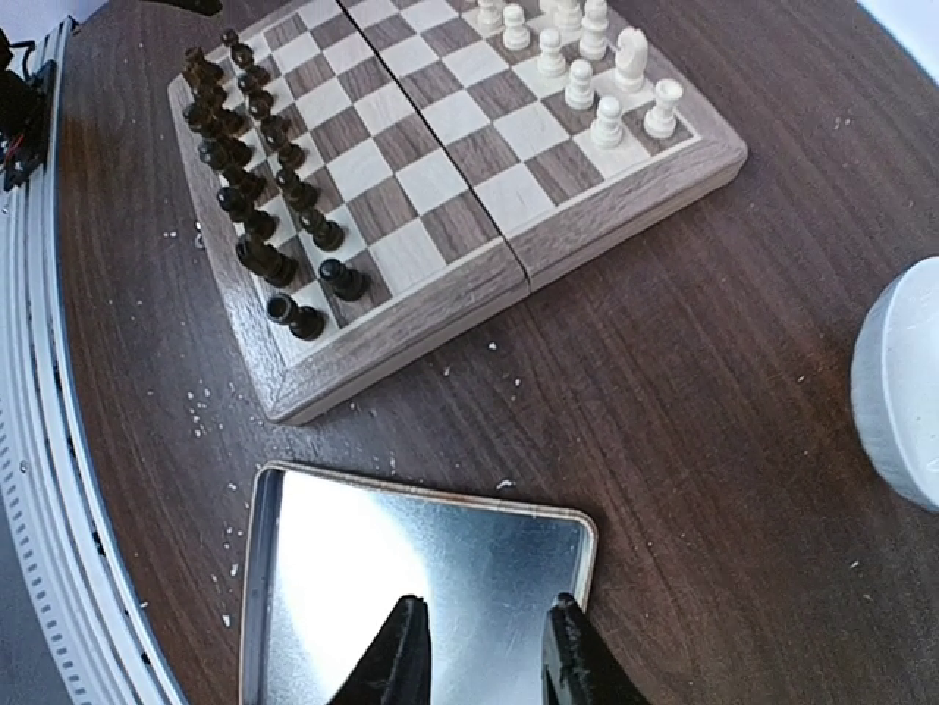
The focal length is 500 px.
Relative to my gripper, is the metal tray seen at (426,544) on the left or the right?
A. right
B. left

B

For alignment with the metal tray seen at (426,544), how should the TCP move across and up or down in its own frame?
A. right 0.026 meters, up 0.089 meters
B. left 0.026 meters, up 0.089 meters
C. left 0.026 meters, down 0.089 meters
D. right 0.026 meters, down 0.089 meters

C

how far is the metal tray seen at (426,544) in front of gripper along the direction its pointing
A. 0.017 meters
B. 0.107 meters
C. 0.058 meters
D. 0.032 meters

B

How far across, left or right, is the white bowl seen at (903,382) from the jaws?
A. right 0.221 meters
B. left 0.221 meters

A

